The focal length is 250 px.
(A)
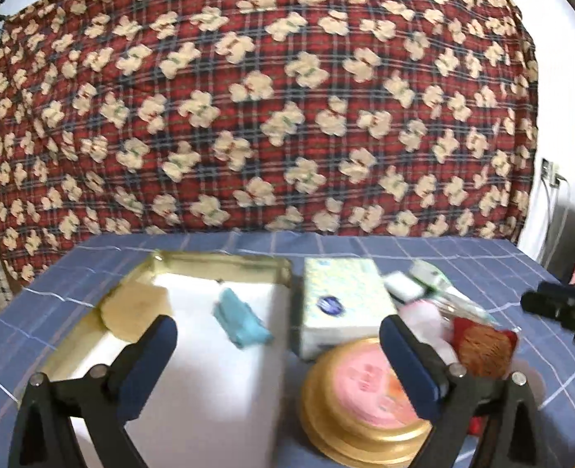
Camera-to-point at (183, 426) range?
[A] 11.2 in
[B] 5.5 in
[B]
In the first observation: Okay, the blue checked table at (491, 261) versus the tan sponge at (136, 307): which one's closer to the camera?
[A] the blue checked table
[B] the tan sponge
[B]
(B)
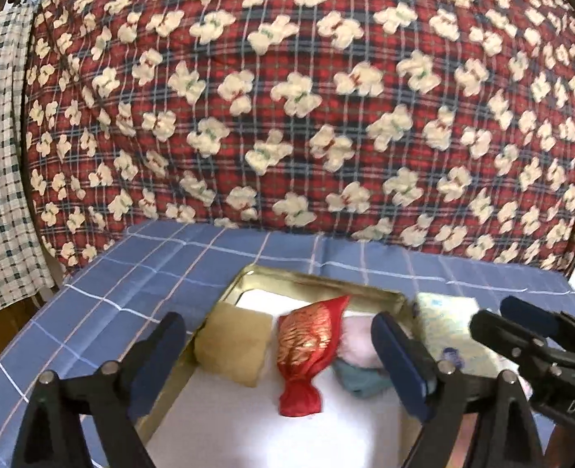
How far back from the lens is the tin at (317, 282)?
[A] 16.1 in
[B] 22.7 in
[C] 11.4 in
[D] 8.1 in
[C]
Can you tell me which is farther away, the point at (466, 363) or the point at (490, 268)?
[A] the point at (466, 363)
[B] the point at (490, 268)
[B]
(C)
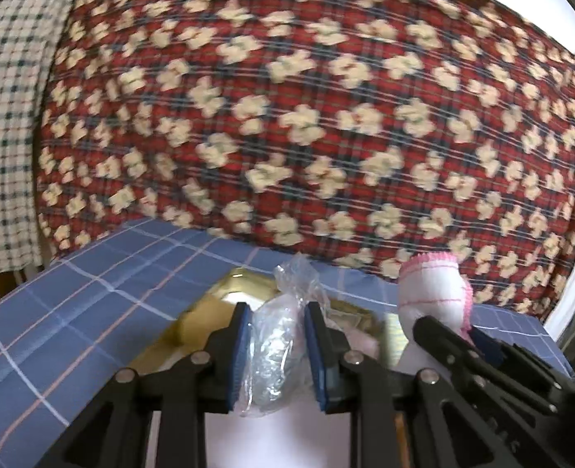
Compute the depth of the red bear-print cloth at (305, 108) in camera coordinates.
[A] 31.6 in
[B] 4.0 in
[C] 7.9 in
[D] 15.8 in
[D]
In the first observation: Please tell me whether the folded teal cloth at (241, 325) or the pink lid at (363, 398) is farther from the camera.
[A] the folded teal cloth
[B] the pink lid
[A]
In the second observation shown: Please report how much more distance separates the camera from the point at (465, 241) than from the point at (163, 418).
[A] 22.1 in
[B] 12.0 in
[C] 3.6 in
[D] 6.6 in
[B]
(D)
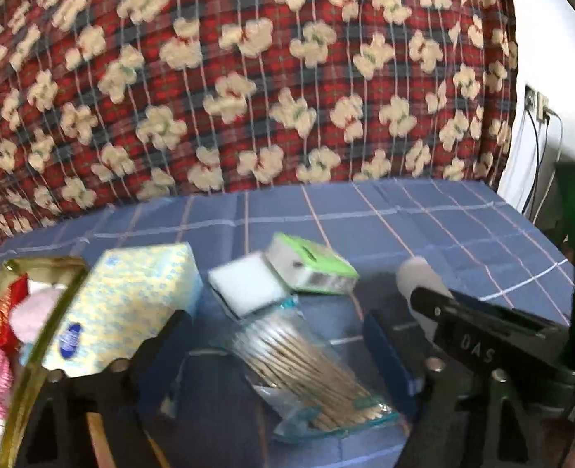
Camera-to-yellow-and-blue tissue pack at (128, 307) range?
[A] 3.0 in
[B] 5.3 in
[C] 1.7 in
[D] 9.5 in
[B]
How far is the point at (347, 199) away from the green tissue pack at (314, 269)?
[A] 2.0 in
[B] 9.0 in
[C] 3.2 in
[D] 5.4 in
[B]
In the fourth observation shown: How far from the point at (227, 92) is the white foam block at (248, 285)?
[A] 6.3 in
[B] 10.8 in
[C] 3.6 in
[B]
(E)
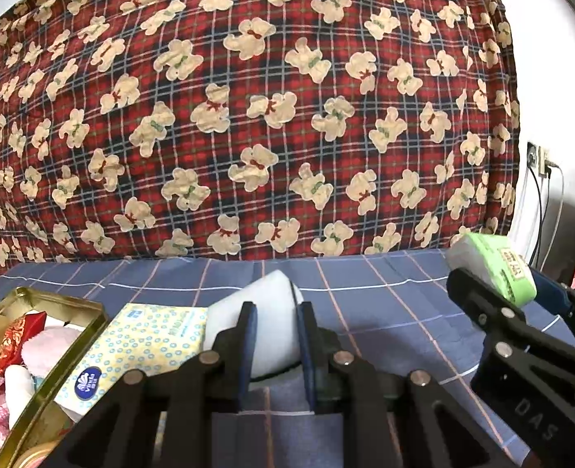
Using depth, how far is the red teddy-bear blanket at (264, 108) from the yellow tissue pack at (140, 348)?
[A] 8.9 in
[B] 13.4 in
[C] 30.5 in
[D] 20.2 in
[B]
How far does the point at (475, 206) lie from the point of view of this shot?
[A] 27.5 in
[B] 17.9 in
[B]
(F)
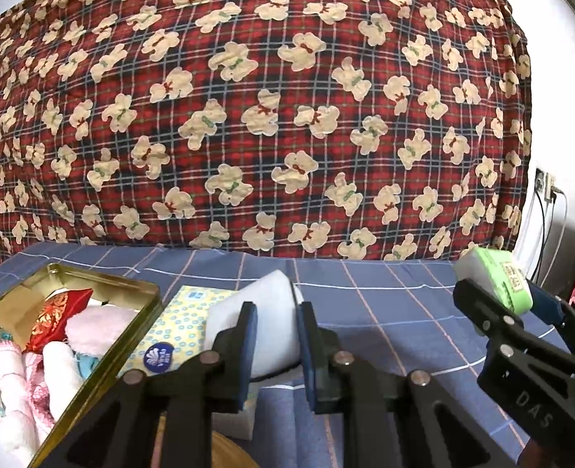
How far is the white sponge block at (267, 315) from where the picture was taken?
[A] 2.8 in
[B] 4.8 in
[B]
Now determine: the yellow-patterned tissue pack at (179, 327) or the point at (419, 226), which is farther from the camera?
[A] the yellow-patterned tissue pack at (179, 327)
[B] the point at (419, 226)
[B]
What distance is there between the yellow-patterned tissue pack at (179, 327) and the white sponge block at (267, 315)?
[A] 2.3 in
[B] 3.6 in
[B]
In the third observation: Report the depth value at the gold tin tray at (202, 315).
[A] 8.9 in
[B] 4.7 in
[A]
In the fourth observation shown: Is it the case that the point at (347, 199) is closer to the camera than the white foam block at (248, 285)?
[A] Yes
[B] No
[B]
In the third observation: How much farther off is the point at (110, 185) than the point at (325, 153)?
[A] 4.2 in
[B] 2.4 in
[A]
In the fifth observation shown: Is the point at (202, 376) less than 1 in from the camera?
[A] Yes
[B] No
[B]
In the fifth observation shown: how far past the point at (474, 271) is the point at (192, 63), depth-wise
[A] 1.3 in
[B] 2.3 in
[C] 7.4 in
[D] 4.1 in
[C]
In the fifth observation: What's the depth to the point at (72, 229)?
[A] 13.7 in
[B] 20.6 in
[A]
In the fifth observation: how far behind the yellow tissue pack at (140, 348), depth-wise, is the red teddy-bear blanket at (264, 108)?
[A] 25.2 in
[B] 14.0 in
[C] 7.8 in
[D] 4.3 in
[C]
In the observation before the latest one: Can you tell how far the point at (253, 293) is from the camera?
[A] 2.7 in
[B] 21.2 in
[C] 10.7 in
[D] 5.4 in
[D]
